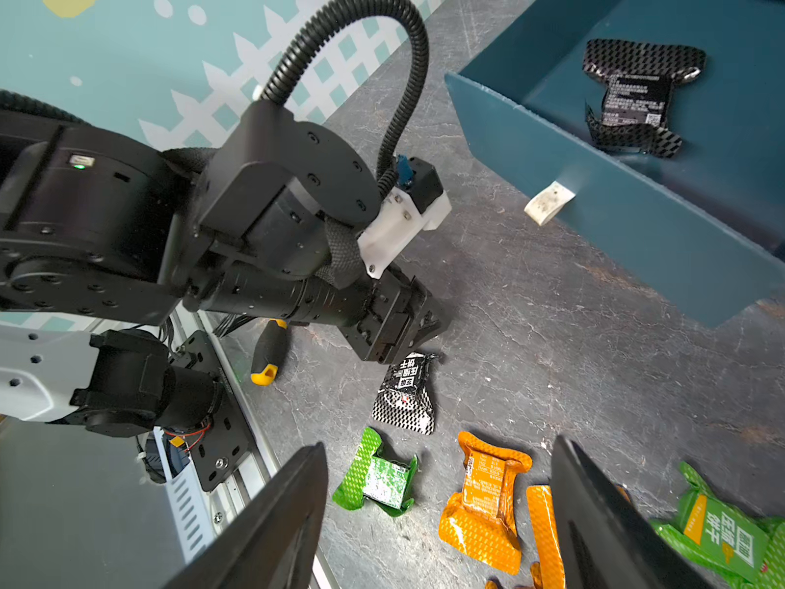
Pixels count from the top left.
Input: Find: distance between gripper tips and the orange cookies located at (483,505). (Unit: mm) Tell me briefly.
Output: It measures 222 millimeters.
